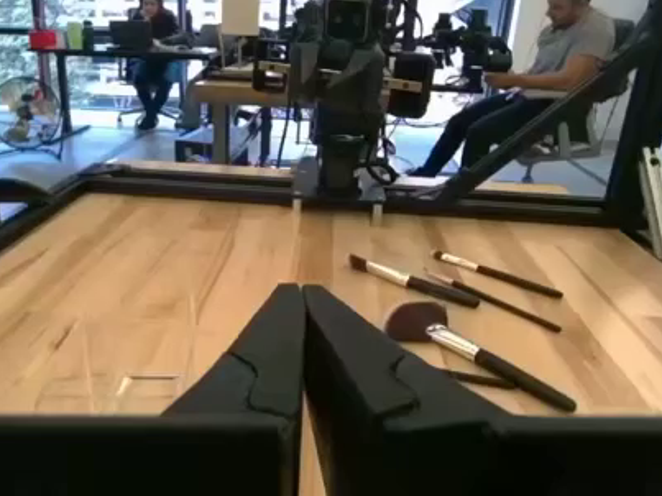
Q: How far is the fingertip position from the handle at 487,358 (cm)? Tell me briefly.
A: About 35.3 centimeters from the handle at 487,358.
